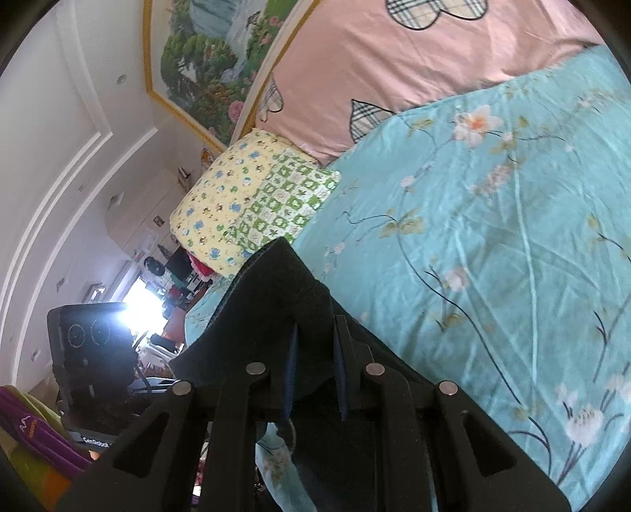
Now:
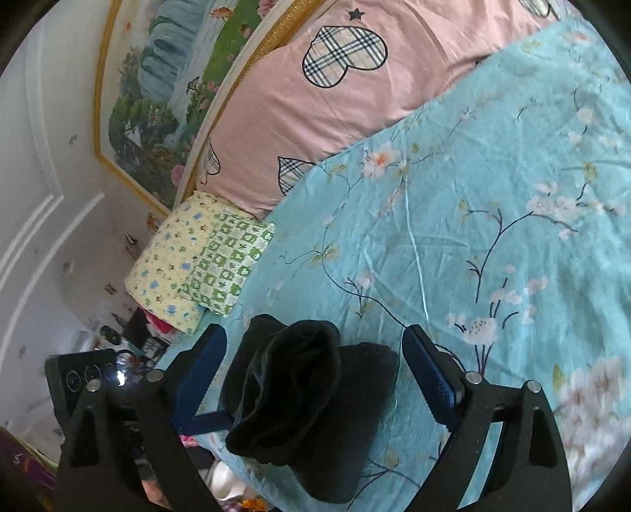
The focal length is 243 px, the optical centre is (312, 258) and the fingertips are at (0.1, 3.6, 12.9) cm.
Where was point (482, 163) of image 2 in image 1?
[614, 175]
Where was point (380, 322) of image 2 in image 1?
[470, 354]
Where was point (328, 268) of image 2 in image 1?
[405, 244]
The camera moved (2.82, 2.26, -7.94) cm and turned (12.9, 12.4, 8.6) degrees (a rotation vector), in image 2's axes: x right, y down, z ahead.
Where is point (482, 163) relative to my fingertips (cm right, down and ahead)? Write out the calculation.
In image 1: (614, 175)
Lens distortion: too large to triangulate
Estimated depth ≈ 20.7 cm
Right of the camera ≈ 19.0 cm
Down from the camera ≈ -10.7 cm
From the fingertips = (right, down, depth) − fingertips = (19.0, -10.7, 20.7) − (0.1, 3.6, 12.9) = (18.9, -14.3, 7.8) cm
Would the fingertips close on that exact spot? no
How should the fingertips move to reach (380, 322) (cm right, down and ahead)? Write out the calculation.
In image 1: (470, 354)
Lens distortion: too large to triangulate
Estimated depth ≈ 21.9 cm
Right of the camera ≈ 6.4 cm
Down from the camera ≈ 6.1 cm
From the fingertips = (right, down, depth) − fingertips = (6.4, 6.1, 21.9) − (0.1, 3.6, 12.9) = (6.3, 2.5, 9.0) cm
Would the fingertips close on that exact spot? no
